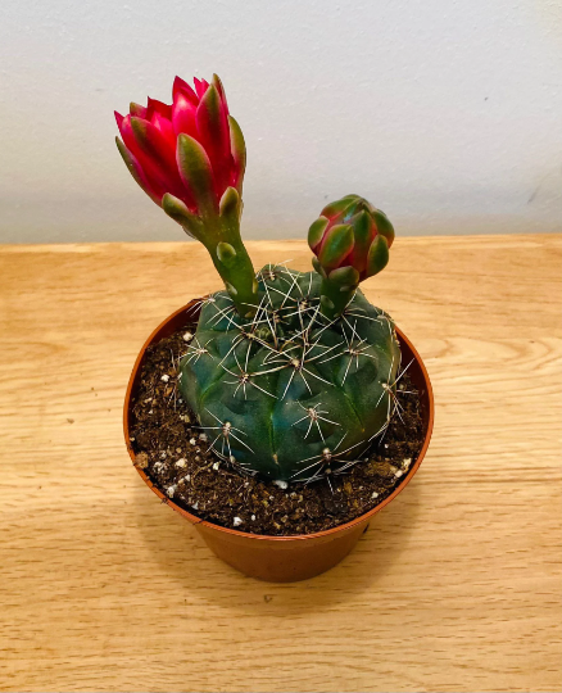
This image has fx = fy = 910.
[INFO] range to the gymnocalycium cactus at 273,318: 25cm.
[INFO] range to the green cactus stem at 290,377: 24cm.
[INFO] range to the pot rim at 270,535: 26cm.
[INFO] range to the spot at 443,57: 36cm.
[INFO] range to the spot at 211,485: 27cm.
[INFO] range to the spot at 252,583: 31cm.
